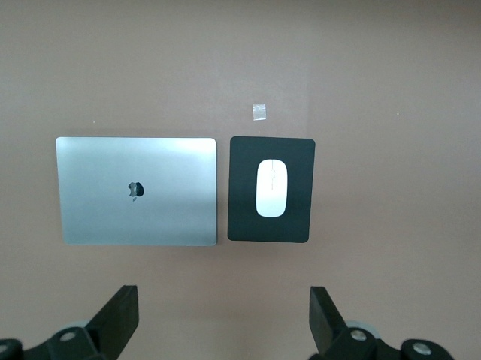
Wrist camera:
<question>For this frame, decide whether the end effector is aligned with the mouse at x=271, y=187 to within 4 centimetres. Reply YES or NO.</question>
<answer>NO</answer>
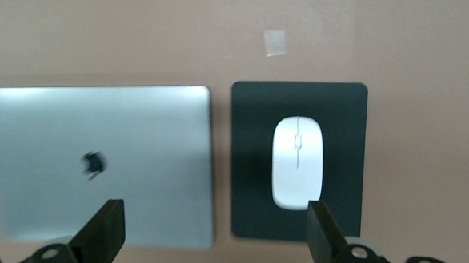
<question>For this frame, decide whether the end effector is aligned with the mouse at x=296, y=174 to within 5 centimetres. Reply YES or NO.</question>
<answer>NO</answer>
